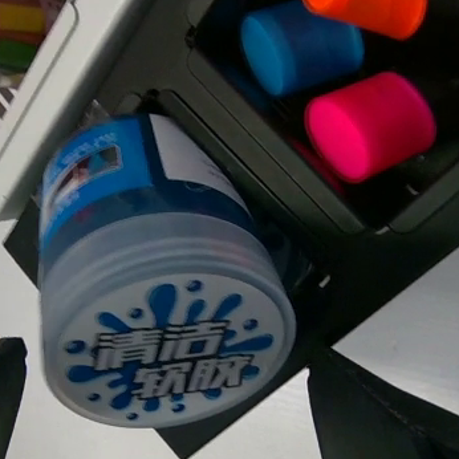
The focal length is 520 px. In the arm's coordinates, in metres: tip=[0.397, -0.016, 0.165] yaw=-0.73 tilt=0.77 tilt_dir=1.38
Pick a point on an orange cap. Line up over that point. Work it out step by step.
Orange cap: at (380, 1)
Spot straight below the gripper: (163, 353)
Gap right in the image: about 0.046 m
Gap up in the image: about 0.095 m
Image right, in the arm's axes = (cos(yaw), sin(yaw)) = (cos(-0.73), sin(-0.73)) = (0.745, -0.667)
Image up, in the arm's axes = (-sin(yaw), cos(yaw)) = (0.667, 0.745)
Move = gap right * image right + gap up * image up = 0.046 * (0.745, -0.667) + 0.095 * (0.667, 0.745) = (0.098, 0.040) m
New position = tip + move = (0.397, -0.016) + (0.098, 0.040) = (0.495, 0.024) m
Length of the move = sqrt(0.098^2 + 0.040^2) = 0.106 m
Lined up before the move (within 0.02 m)? 0.106 >= 0.02, so no
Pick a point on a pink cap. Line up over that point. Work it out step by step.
Pink cap: at (374, 124)
Spot straight below the gripper: (163, 353)
Gap right in the image: about 0.049 m
Gap up in the image: about 0.064 m
Image right, in the arm's axes = (cos(yaw), sin(yaw)) = (cos(-0.73), sin(-0.73)) = (0.745, -0.667)
Image up, in the arm's axes = (-sin(yaw), cos(yaw)) = (0.667, 0.745)
Move = gap right * image right + gap up * image up = 0.049 * (0.745, -0.667) + 0.064 * (0.667, 0.745) = (0.079, 0.015) m
New position = tip + move = (0.397, -0.016) + (0.079, 0.015) = (0.476, -0.001) m
Length of the move = sqrt(0.079^2 + 0.015^2) = 0.080 m
Lined up before the move (within 0.02 m)? 0.080 >= 0.02, so no
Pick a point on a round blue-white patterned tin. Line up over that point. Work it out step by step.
Round blue-white patterned tin: at (167, 313)
Spot straight below the gripper: (163, 353)
Gap right in the image: about 0.015 m
Gap up in the image: about 0.020 m
Image right, in the arm's axes = (cos(yaw), sin(yaw)) = (cos(-0.73), sin(-0.73)) = (0.745, -0.667)
Image up, in the arm's axes = (-sin(yaw), cos(yaw)) = (0.667, 0.745)
Move = gap right * image right + gap up * image up = 0.015 * (0.745, -0.667) + 0.020 * (0.667, 0.745) = (0.025, 0.005) m
New position = tip + move = (0.397, -0.016) + (0.025, 0.005) = (0.422, -0.011) m
Length of the move = sqrt(0.025^2 + 0.005^2) = 0.025 m
Lined up before the move (within 0.02 m)? 0.025 >= 0.02, so no
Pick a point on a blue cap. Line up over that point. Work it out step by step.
Blue cap: at (297, 51)
Spot straight below the gripper: (163, 353)
Gap right in the image: about 0.025 m
Gap up in the image: about 0.084 m
Image right, in the arm's axes = (cos(yaw), sin(yaw)) = (cos(-0.73), sin(-0.73)) = (0.745, -0.667)
Image up, in the arm's axes = (-sin(yaw), cos(yaw)) = (0.667, 0.745)
Move = gap right * image right + gap up * image up = 0.025 * (0.745, -0.667) + 0.084 * (0.667, 0.745) = (0.075, 0.046) m
New position = tip + move = (0.397, -0.016) + (0.075, 0.046) = (0.472, 0.030) m
Length of the move = sqrt(0.075^2 + 0.046^2) = 0.088 m
Lined up before the move (within 0.02 m)? 0.088 >= 0.02, so no
